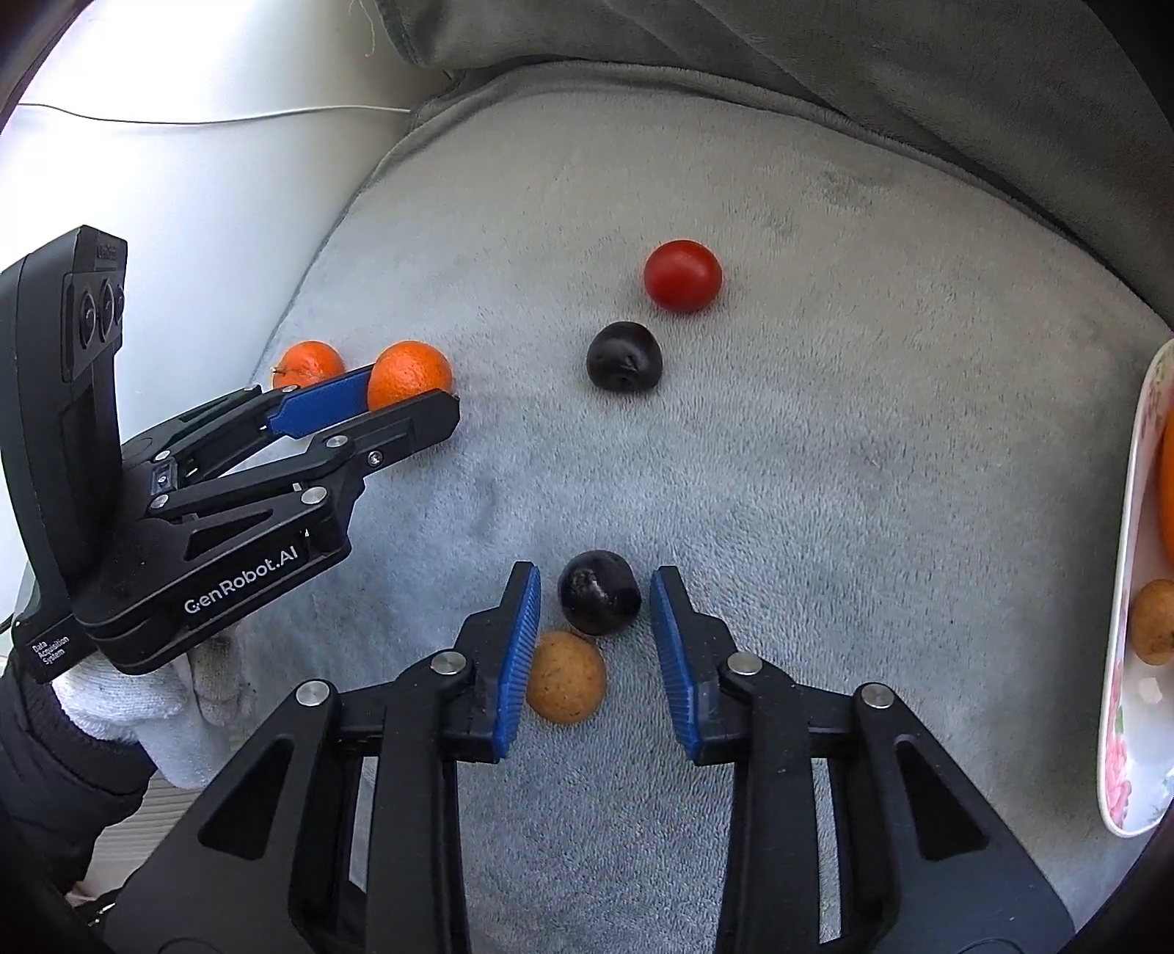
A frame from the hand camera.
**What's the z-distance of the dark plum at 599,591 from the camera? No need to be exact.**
Close to 116 mm.

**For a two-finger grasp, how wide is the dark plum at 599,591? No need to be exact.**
It measures about 22 mm.

